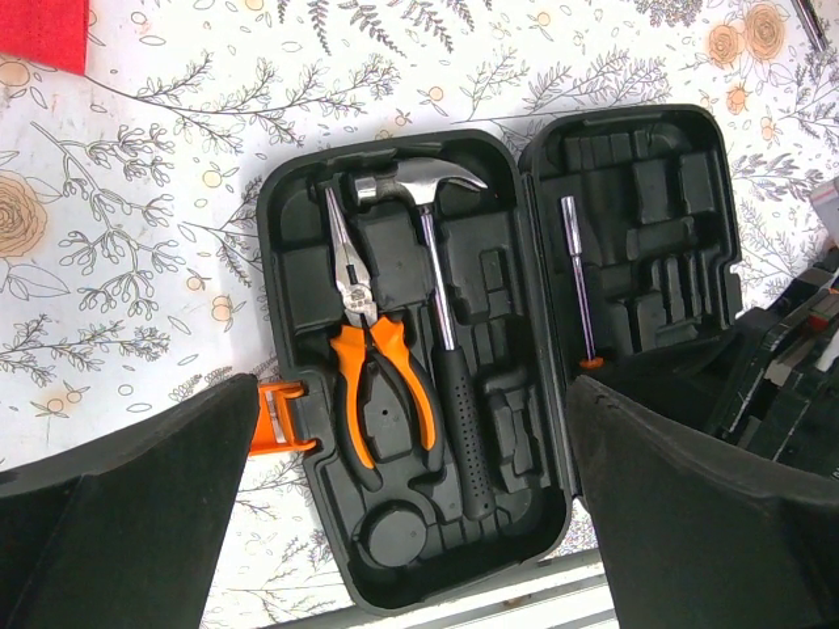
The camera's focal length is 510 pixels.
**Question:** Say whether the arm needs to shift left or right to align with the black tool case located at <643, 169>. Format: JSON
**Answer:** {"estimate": "right"}

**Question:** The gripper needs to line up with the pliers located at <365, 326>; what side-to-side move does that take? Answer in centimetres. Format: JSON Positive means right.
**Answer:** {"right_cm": -2.7}

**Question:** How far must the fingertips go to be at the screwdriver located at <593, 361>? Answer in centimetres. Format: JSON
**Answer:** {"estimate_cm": 19.7}

